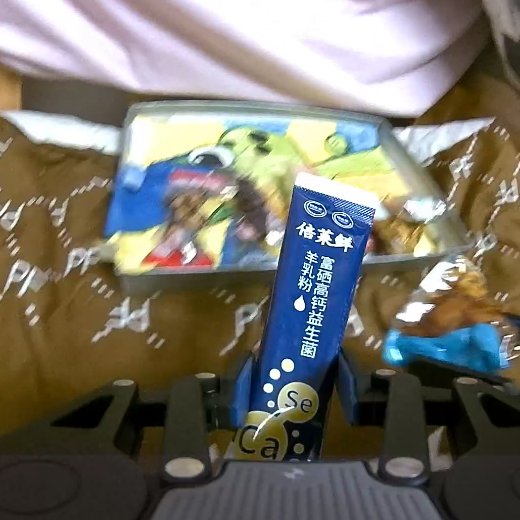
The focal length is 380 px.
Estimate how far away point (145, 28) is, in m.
0.32
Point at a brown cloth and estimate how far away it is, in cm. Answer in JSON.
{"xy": [7, 317], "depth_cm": 21.1}
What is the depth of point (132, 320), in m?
0.27
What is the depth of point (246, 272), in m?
0.29
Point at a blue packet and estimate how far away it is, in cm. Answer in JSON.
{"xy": [330, 221], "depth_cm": 17.8}
